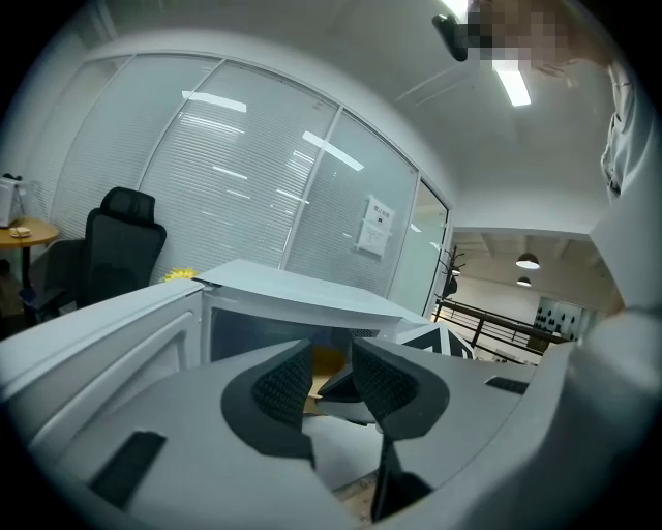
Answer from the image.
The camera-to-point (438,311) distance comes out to 69 inches.
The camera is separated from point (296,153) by 36 inches.
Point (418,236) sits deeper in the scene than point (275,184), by 29 inches.
